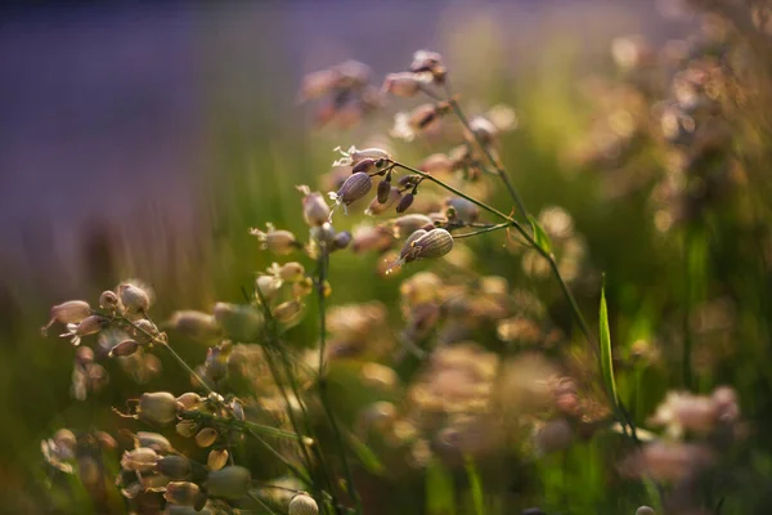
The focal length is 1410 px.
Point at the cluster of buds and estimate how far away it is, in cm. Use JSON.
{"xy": [341, 93], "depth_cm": 56.2}
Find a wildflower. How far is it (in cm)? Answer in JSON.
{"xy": [405, 84], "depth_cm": 50.6}
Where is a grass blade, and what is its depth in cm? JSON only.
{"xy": [606, 350], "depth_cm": 43.7}
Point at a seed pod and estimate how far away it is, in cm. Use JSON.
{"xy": [194, 325], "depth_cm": 45.9}
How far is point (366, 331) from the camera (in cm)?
55.2
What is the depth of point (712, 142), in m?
0.558
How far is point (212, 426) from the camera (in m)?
0.435
